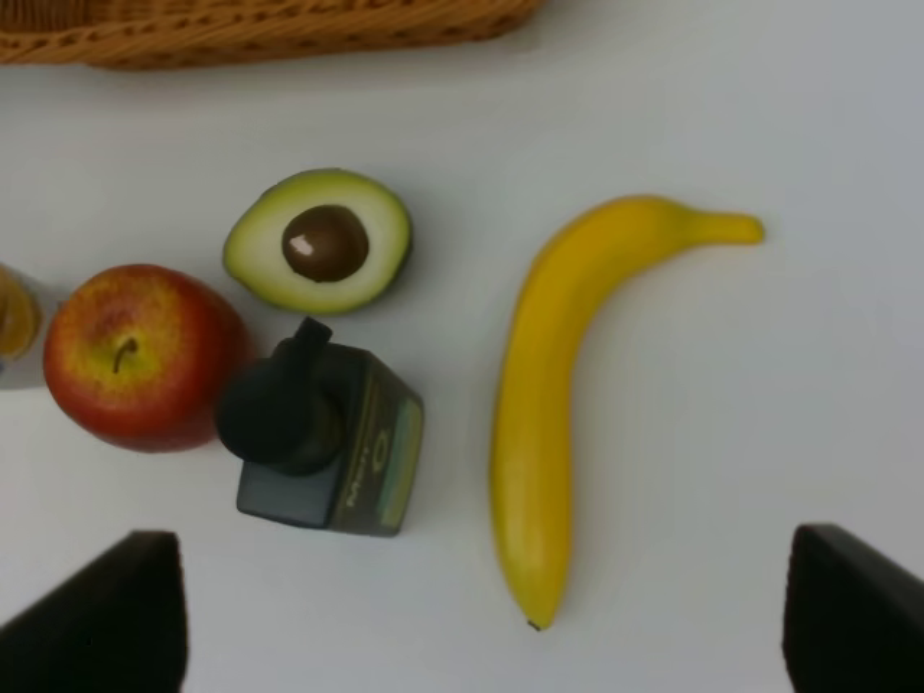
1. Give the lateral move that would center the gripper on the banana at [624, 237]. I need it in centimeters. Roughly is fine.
Approximately 7 centimeters right.
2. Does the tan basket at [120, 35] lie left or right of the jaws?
It's left for the tan basket at [120, 35].
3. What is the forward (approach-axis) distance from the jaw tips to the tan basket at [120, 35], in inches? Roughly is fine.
About 12 inches along the axis.
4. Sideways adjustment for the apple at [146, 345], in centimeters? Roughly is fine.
About 13 centimeters left, I think.
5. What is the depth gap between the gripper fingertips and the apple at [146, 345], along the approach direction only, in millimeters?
The apple at [146, 345]: 231 millimeters.
